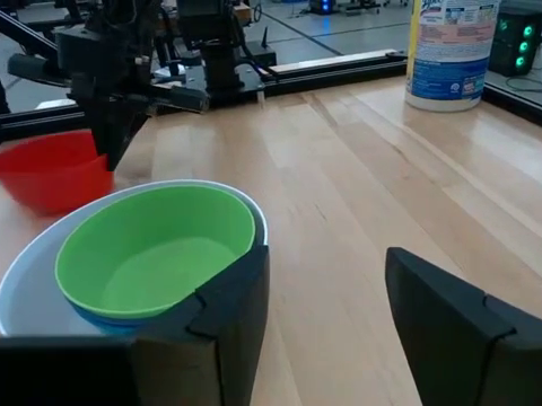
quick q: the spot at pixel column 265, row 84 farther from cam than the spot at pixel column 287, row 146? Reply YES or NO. YES
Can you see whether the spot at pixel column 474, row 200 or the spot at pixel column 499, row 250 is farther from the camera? The spot at pixel column 474, row 200
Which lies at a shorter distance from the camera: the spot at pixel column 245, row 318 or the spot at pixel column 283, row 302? The spot at pixel column 245, row 318
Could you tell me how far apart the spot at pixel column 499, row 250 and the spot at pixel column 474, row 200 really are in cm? 7 cm
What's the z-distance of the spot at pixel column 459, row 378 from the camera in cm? 7 cm
